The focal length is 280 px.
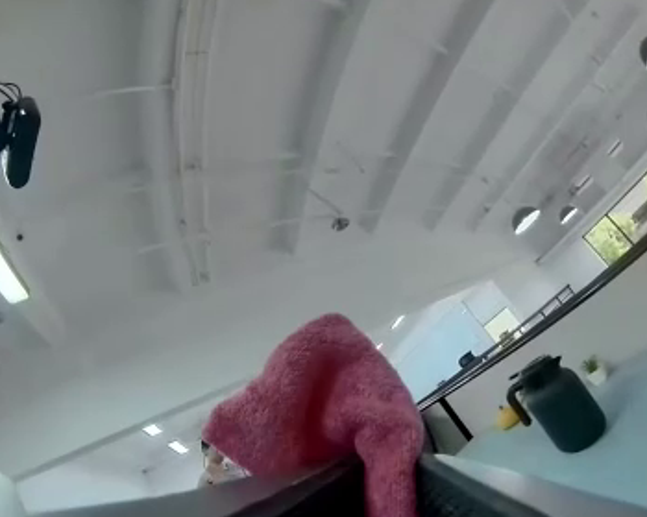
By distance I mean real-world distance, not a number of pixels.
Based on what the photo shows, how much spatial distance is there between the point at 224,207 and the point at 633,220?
24.149 ft

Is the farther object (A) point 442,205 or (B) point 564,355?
(A) point 442,205

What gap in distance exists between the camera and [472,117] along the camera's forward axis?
3.664 m

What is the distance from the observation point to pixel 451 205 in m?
4.689

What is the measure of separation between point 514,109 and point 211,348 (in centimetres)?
520.0

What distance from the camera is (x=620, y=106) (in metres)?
3.213

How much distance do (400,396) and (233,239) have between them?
3.317 meters

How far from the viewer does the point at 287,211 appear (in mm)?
3471

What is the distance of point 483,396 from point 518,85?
4.516m

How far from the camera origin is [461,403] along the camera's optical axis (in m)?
1.055

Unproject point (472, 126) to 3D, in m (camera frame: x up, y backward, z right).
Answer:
(2.139, -3.797, 2.160)

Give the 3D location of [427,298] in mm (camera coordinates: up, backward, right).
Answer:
(-597, -4084, 1614)

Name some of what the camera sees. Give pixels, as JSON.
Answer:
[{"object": "cloth", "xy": [392, 488]}]

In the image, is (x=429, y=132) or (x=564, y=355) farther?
(x=429, y=132)

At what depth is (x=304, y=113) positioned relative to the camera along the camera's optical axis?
2.721 metres

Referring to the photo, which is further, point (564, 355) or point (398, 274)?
point (398, 274)

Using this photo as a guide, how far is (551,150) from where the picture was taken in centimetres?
435.0

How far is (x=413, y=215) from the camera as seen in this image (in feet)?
15.565
